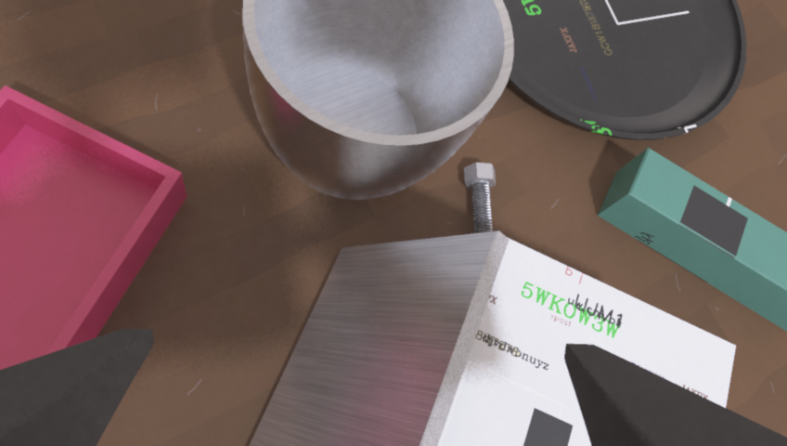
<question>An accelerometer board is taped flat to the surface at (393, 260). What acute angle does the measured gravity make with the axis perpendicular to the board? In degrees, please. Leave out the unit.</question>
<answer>61</answer>
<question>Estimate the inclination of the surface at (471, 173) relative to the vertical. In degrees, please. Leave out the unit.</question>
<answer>31</answer>
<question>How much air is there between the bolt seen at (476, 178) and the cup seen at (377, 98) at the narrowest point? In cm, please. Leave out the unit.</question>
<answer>1.9</answer>
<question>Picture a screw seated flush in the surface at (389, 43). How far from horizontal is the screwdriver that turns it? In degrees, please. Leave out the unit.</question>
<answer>16</answer>
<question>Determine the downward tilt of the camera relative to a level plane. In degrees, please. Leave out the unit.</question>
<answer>66</answer>
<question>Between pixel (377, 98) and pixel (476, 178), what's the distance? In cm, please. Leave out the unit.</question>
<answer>5.7</answer>
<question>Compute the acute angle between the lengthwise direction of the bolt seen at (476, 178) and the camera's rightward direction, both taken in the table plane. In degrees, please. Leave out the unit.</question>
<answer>89</answer>
